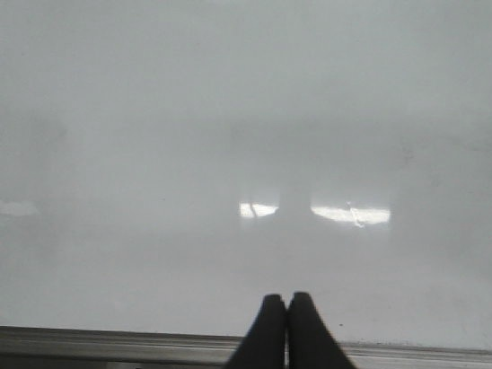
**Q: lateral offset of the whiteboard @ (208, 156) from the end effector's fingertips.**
0.053 m left

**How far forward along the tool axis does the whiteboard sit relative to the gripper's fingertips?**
about 0.188 m

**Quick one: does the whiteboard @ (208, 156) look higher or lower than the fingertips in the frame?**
higher

